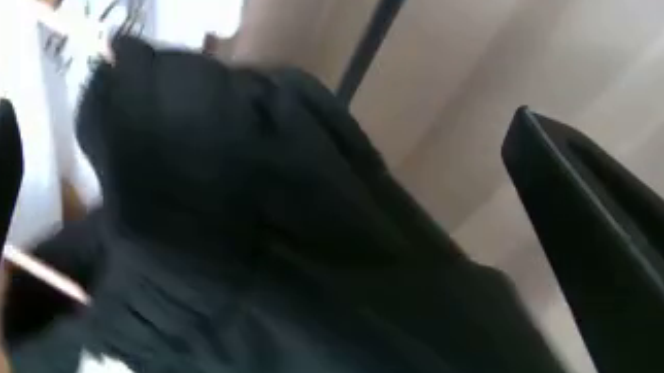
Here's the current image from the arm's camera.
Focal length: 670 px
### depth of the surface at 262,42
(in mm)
About 953 mm.

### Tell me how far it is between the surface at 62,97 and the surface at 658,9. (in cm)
About 66 cm.

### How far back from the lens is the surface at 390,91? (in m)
About 0.95 m.

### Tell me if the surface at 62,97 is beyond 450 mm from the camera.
Yes.

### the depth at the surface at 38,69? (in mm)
About 724 mm.

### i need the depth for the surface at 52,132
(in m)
About 0.84 m.

